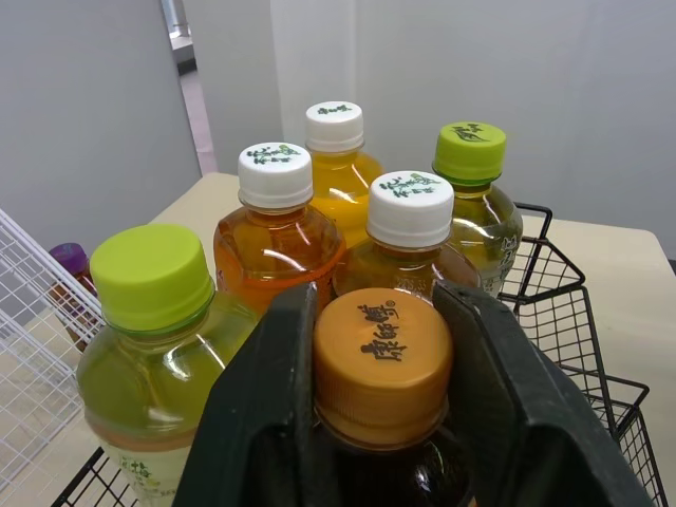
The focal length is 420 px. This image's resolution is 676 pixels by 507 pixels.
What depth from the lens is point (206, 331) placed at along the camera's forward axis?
13.0 centimetres

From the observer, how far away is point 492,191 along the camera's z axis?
205mm

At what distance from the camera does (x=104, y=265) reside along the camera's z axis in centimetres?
11.3

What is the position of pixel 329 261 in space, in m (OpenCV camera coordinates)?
(-0.005, 0.003, 0.178)

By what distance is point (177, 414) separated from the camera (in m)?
0.125

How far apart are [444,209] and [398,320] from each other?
0.062 m

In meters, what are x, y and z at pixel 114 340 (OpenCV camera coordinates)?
(-0.071, 0.028, 0.129)

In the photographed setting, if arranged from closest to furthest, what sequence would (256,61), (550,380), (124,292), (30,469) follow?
(550,380) → (124,292) → (30,469) → (256,61)

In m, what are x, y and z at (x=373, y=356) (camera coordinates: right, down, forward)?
(0.006, 0.019, 0.077)

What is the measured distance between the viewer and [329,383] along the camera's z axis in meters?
0.077

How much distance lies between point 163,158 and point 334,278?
752 mm

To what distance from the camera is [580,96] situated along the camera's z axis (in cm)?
88.7

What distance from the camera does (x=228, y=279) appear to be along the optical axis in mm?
181

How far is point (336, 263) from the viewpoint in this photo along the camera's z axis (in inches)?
7.05

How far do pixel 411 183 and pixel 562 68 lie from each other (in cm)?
92.4

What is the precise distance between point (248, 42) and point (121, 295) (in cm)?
77.9

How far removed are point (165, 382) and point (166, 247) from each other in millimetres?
42

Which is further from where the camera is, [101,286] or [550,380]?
[101,286]

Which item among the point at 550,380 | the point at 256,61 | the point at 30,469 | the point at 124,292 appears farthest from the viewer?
the point at 256,61

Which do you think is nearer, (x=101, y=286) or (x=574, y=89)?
(x=101, y=286)

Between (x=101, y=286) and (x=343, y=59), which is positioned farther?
(x=343, y=59)

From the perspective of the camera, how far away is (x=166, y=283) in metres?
0.112

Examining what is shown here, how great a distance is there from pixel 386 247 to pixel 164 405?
0.286 feet
